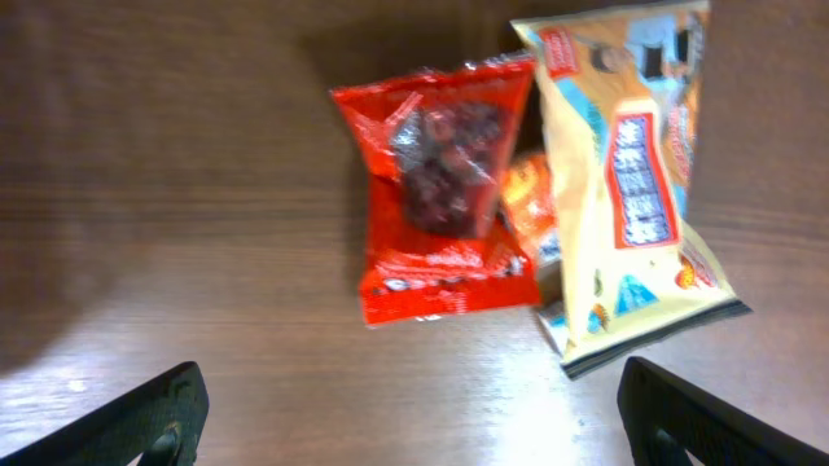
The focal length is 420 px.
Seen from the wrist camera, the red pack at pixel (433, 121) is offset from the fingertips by 10 millimeters right.
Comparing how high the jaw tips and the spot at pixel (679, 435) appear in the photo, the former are higher.
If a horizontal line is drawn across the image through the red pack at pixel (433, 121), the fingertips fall below it.
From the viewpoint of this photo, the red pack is 231 millimeters away.
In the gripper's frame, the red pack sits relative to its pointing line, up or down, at 26 millimeters up.
